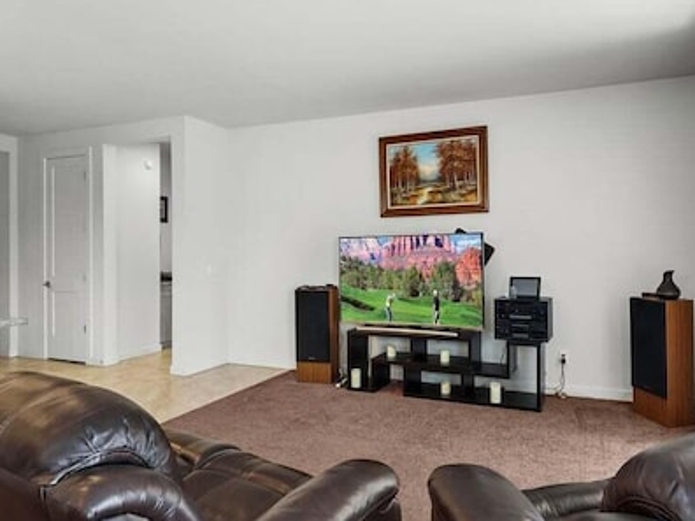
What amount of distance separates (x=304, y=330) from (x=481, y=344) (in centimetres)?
164

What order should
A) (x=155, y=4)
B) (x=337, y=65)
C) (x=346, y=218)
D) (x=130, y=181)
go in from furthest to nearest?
(x=130, y=181) > (x=346, y=218) > (x=337, y=65) > (x=155, y=4)

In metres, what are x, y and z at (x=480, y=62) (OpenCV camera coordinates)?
(0.93, -1.39, 3.25)

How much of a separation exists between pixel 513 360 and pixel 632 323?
98 centimetres

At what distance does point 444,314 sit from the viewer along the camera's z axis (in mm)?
3944

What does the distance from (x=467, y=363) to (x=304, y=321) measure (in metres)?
1.59

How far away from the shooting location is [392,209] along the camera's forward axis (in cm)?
450

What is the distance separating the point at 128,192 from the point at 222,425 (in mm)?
3264

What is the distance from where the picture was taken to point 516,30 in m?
2.75

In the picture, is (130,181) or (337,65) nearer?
(337,65)

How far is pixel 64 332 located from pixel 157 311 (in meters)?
0.91

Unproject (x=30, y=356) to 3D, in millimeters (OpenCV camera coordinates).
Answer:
(-3488, 1079, 6094)

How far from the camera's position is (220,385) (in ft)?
15.1

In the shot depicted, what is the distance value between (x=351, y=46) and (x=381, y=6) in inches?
22.2

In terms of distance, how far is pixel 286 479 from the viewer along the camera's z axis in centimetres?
162

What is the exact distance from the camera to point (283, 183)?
16.8ft

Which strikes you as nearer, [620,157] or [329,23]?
[329,23]

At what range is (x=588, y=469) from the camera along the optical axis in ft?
8.33

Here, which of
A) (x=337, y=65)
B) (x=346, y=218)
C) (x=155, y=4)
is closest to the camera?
(x=155, y=4)

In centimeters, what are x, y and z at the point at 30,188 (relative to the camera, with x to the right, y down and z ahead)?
(-348, -82, 603)

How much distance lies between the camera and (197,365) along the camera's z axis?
16.6 ft

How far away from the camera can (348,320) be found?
14.7ft
